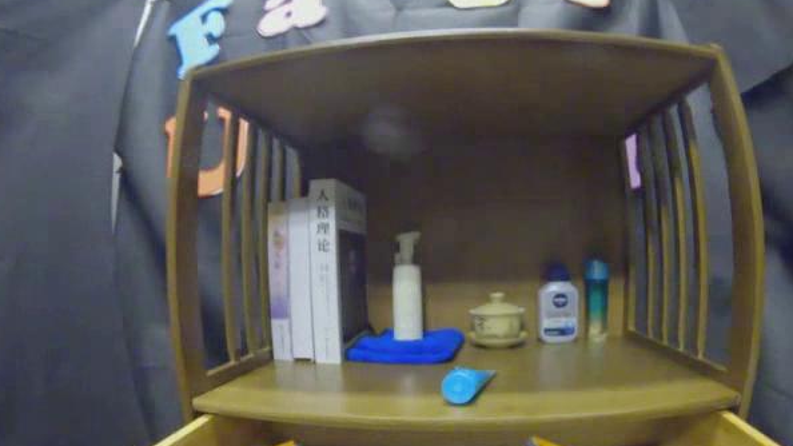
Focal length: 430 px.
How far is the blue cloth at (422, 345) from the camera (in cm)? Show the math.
Actual size ≈ 14.3 cm
Edges: (353, 345), (461, 345)
Size in pixels = 461 − 353 = 108 px
Depth = focal length × actual size ÷ size in pixels = 430 × 14.3 ÷ 108 = 56.9 cm
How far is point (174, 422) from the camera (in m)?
1.013
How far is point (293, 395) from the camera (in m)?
0.399
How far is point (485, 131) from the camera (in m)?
0.606
